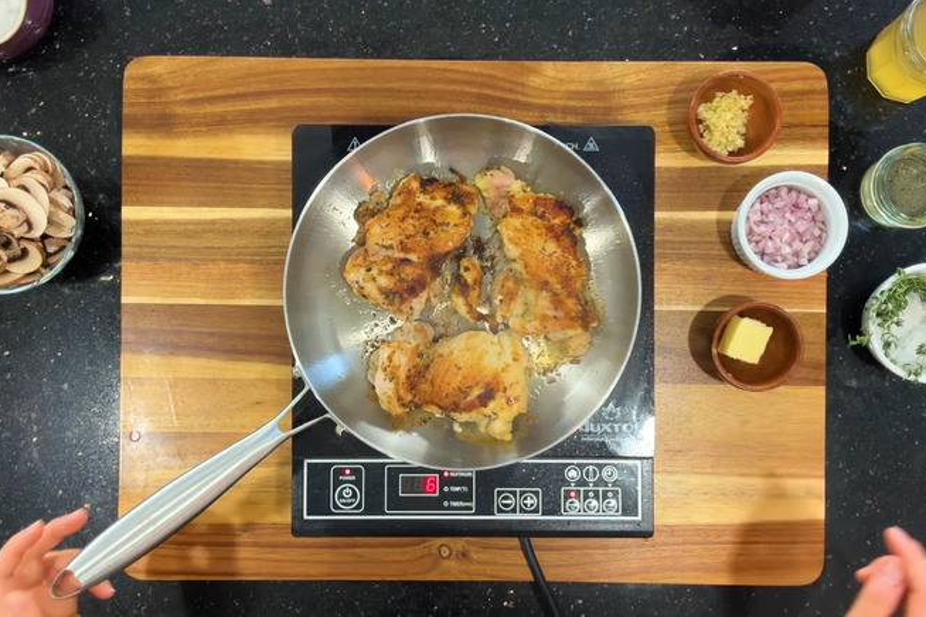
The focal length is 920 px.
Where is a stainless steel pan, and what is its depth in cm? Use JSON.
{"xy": [361, 323], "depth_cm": 76.8}
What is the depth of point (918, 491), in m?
0.802
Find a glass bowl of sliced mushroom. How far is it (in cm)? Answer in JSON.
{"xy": [0, 214], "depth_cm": 71.9}
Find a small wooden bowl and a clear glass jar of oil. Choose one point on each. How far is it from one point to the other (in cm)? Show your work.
Small wooden bowl: pixel (758, 115), depth ≈ 75.7 cm
Clear glass jar of oil: pixel (911, 186), depth ≈ 78.3 cm
Gap in the image plane ≈ 15.0 cm
Depth gap = 78.3 - 75.7 = 2.6 cm
Straight-line distance = √(gap in the image plane² + depth gap²) = √(15.0² + 2.6²) = 15.2 cm
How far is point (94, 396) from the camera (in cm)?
79.9
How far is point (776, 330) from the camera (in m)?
0.749
